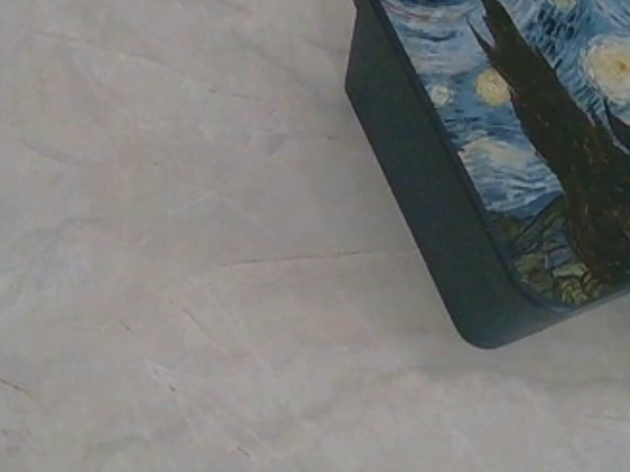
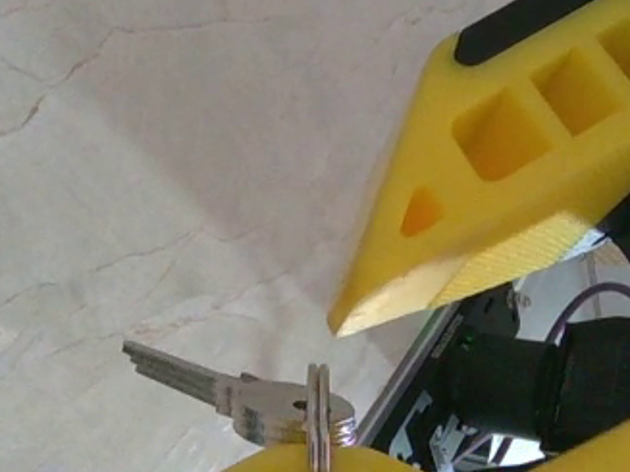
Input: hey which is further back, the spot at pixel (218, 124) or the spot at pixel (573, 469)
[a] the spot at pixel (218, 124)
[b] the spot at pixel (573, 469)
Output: [a]
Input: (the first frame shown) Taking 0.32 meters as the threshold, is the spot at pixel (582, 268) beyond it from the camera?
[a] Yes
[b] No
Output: [b]
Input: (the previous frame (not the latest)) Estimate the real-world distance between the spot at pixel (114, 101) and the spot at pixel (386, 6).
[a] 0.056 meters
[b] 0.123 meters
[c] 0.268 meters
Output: [b]
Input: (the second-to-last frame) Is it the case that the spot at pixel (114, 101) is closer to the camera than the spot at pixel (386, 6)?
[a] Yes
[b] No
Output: [b]
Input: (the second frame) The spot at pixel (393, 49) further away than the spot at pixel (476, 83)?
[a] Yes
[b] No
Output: [a]
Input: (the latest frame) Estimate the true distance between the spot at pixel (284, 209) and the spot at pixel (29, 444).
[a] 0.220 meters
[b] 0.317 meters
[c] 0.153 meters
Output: [c]
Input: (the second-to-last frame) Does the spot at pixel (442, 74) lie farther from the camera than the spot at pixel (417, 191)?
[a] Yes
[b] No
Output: [b]
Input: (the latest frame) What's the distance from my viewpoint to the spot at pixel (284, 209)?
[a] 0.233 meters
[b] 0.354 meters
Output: [b]
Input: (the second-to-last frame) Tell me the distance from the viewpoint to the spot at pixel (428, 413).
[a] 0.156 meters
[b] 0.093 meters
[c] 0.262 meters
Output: [c]
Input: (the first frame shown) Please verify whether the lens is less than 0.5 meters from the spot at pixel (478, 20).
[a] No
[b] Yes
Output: [b]
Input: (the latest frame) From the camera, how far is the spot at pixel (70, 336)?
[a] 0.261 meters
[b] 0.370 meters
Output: [a]
